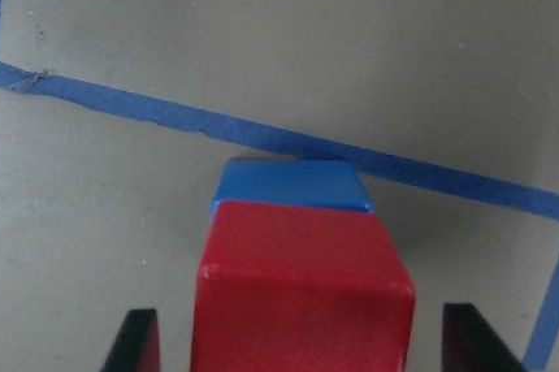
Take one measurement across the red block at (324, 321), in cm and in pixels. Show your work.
True span ≈ 4.8 cm
Endpoints: (195, 311), (410, 328)
Span in pixels = √((410 − 195)² + (328 − 311)²) = 216 px
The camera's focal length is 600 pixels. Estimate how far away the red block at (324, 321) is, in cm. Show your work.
Distance from the camera = focal length × true span / span in pixels = 600 × 4.8 / 216 = 13.3 cm
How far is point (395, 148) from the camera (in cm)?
22.7
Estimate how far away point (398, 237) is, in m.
0.233
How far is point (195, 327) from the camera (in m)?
0.138
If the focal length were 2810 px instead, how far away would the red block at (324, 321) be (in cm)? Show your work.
Distance from the camera = focal length × true span / span in pixels = 2810 × 4.8 / 216 = 62.4 cm
